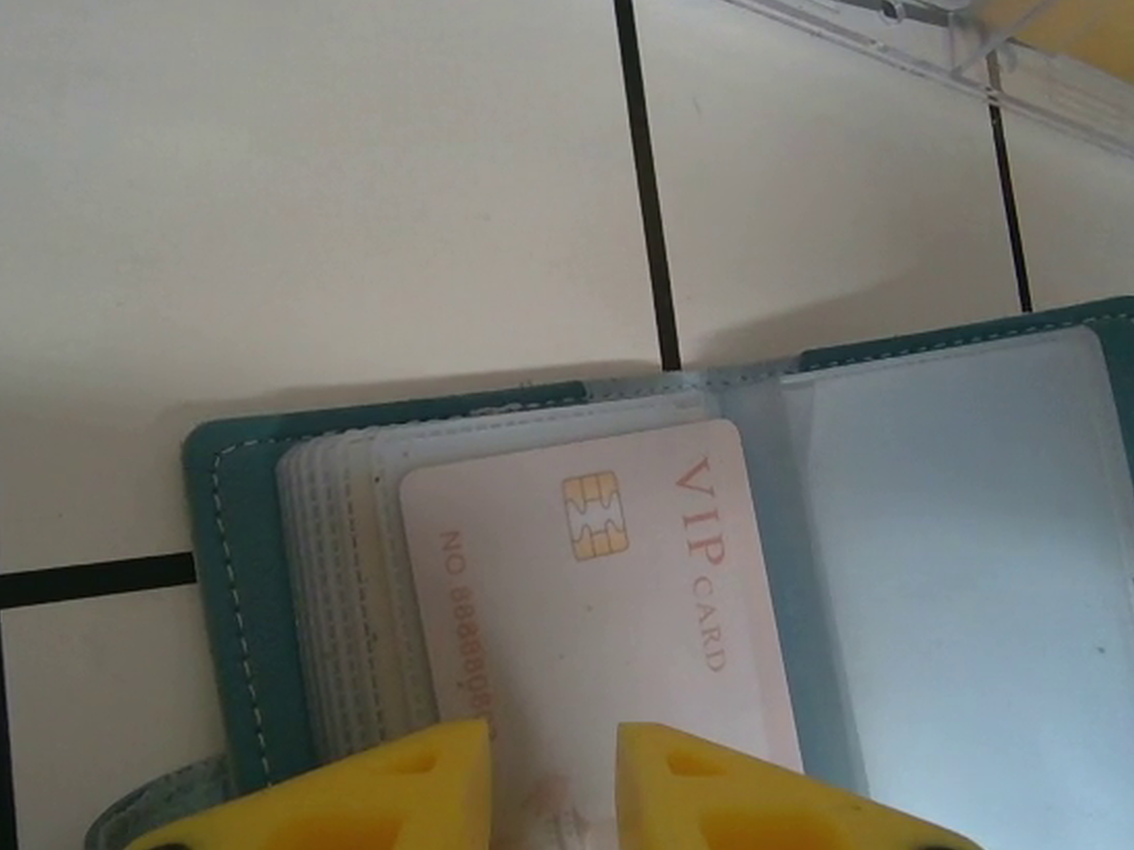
Distance, the pale pink VIP card at x=599, y=602 to the card holder at x=961, y=584?
6.3 cm
longest dimension the gold chip at x=594, y=513
1.1 cm
depth from camera for the gold chip at x=594, y=513
11.4 cm
